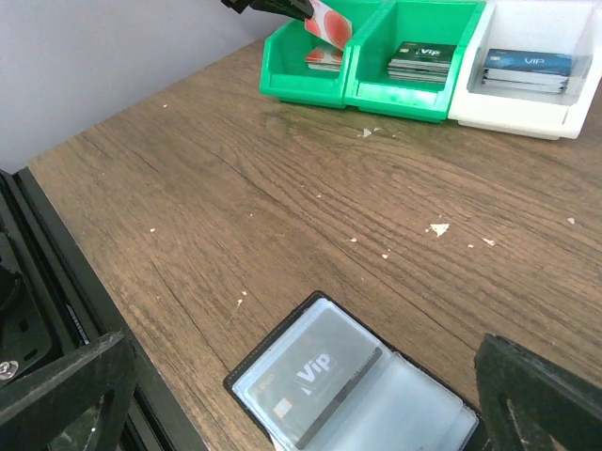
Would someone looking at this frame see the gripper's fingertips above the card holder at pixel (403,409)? yes
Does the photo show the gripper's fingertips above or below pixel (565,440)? above
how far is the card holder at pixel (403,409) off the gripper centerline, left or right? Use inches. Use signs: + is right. +2.5
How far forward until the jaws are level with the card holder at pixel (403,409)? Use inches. 3.5
